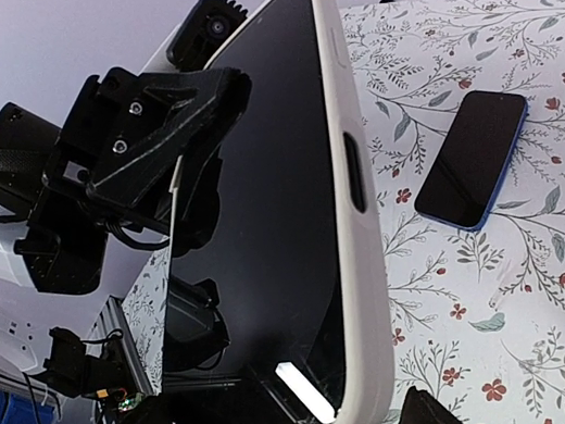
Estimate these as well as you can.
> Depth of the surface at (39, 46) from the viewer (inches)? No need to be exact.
I'd say 19 inches.
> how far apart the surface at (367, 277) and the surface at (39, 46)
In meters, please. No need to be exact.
That's roughly 0.65 meters.
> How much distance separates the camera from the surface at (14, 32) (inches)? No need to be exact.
18 inches, roughly.
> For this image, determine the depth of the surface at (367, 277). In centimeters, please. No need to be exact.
I'd say 7 centimeters.
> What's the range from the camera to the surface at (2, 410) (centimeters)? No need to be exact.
Around 62 centimeters.
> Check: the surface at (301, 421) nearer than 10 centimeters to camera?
Yes.
